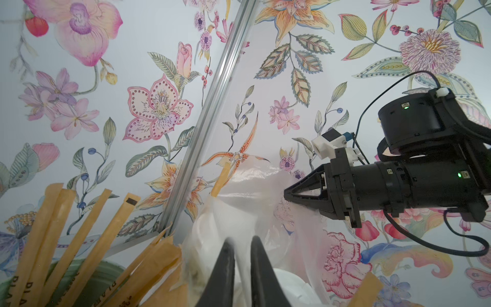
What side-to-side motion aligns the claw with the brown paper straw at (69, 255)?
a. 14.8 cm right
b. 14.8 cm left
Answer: b.
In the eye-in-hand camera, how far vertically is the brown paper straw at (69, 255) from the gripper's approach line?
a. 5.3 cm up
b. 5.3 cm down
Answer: b.
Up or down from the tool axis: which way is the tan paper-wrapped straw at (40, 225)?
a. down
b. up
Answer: a.
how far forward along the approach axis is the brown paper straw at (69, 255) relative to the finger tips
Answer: 3.1 cm
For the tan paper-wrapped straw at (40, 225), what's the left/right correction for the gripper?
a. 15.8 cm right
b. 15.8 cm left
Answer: b.
